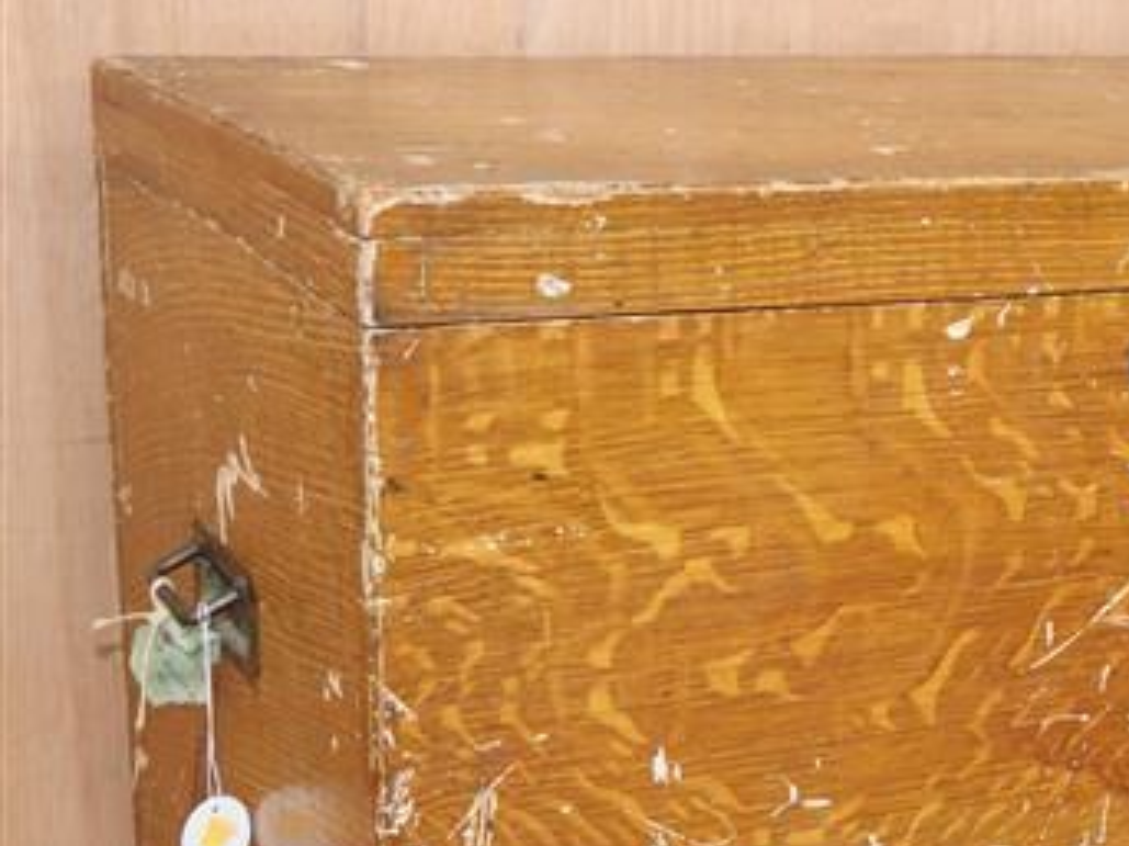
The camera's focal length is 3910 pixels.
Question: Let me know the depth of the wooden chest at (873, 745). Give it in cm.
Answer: Estimated at 167.4 centimeters.

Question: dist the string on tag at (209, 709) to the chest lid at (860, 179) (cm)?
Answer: Roughly 39.7 centimeters in a straight line.

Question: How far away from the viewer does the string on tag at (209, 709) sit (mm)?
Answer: Somewhere near 1755 millimeters.

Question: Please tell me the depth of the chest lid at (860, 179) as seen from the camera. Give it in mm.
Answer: It's 1591 millimeters away.

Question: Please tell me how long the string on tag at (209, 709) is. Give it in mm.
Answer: Somewhere around 84 millimeters.

